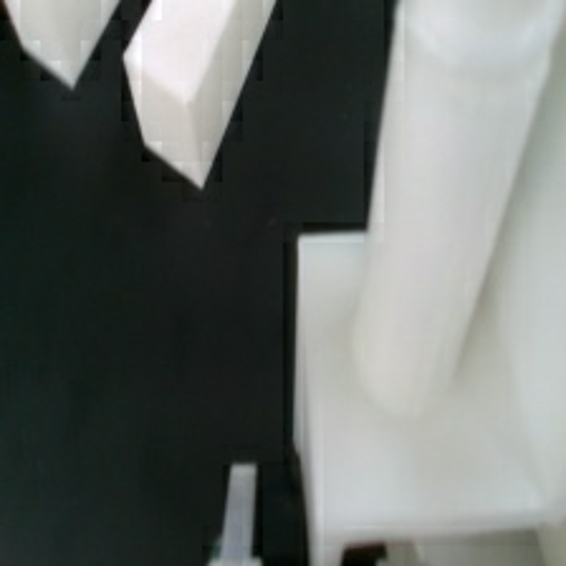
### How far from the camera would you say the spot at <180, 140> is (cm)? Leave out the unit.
16.5

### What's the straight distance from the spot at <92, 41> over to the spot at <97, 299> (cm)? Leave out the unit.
7.8

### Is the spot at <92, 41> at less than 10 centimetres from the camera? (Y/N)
N

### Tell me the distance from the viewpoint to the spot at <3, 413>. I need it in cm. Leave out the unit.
14.9

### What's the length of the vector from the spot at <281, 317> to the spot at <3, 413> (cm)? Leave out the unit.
10.6

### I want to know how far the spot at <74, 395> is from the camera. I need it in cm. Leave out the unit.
15.2

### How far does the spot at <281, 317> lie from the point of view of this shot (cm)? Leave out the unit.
16.3

